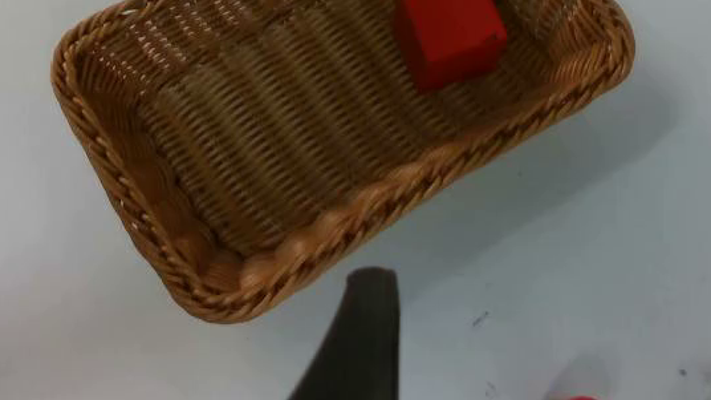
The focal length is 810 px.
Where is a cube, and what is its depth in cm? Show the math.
Location: (452, 25)
Edge pixels: (400, 45), (499, 12)
Size in pixels = √((499 - 400)² + (45 - 12)²) = 104 px
Actual size ≈ 6.5 cm
Depth = focal length × actual size / size in pixels = 810 × 6.5 / 104 = 50.6 cm
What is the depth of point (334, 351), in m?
0.090
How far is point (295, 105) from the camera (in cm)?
50.8
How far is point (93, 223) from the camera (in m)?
0.490
